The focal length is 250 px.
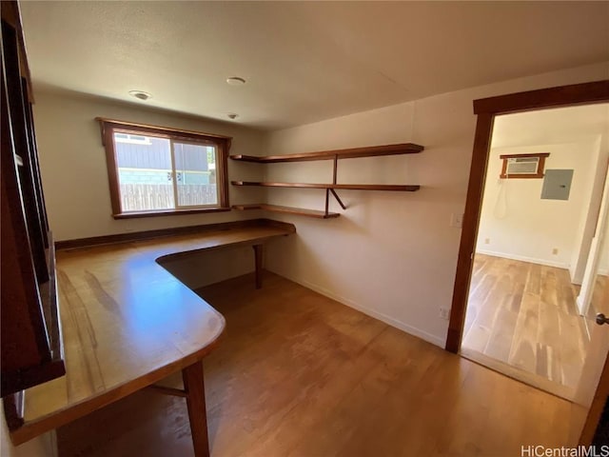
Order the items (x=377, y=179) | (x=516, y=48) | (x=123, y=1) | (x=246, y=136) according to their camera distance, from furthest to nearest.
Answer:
(x=246, y=136) > (x=377, y=179) > (x=516, y=48) > (x=123, y=1)

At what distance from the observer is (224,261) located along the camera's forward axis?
12.5ft

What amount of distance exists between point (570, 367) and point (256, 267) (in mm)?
3244

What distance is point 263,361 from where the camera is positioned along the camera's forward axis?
215cm

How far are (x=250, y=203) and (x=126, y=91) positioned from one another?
2079mm

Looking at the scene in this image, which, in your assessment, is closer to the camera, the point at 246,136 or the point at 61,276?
the point at 61,276

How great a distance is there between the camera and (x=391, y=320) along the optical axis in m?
2.72

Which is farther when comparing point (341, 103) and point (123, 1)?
point (341, 103)

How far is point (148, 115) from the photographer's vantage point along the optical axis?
2.85 meters

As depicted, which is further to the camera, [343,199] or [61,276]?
[343,199]

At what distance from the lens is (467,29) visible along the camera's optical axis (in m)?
1.26

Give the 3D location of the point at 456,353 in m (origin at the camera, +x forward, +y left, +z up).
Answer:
(2.27, -1.35, -1.11)

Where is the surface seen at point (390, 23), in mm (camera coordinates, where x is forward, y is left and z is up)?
(1234, -417, 993)

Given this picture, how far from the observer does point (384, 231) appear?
267cm

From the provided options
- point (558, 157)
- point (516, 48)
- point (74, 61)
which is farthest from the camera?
point (558, 157)

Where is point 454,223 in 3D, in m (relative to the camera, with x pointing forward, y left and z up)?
(2.19, -1.29, 0.04)

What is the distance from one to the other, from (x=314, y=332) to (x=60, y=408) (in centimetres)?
204

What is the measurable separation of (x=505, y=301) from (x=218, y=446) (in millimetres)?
3554

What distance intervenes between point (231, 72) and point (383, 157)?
5.24 feet

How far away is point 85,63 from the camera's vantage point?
66.7 inches

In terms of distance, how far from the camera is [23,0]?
1099 mm

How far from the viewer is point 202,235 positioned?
330cm

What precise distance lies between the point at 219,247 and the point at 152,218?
3.04 ft
